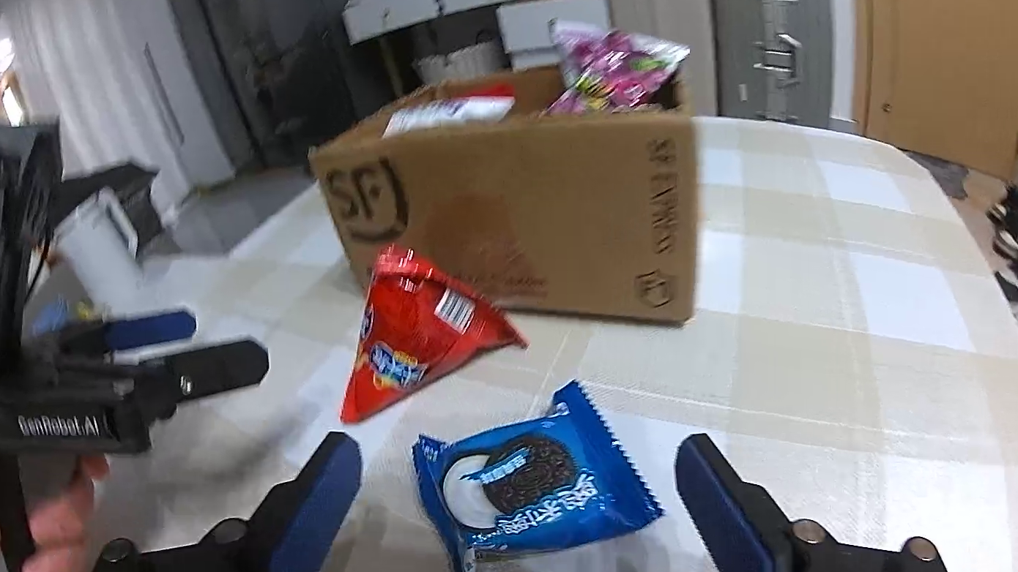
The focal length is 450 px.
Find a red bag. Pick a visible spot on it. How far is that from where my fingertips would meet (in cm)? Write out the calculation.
Where the fingertips would meet: pixel (521, 445), depth ≈ 12.9 cm
Red bag: pixel (417, 342), depth ≈ 19.9 cm
Ahead = object depth - fingertip depth = 19.9 - 12.9 = 7.0 cm
Right of the fingertips ≈ -4.6 cm
Down from the fingertips ≈ -2.7 cm
Total distance = sqrt(ahead^2 + right^2 + down^2) = sqrt(7.0^2 + (-4.6)^2 + (-2.7)^2) = 8.8 cm
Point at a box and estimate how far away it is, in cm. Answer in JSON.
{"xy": [534, 211], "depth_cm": 18.8}
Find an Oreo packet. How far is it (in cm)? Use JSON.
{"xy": [534, 488], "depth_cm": 14.9}
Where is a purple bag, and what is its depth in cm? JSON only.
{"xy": [614, 68], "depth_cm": 23.9}
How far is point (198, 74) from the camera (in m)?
1.764
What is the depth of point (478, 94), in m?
0.304
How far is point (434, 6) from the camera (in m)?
1.178
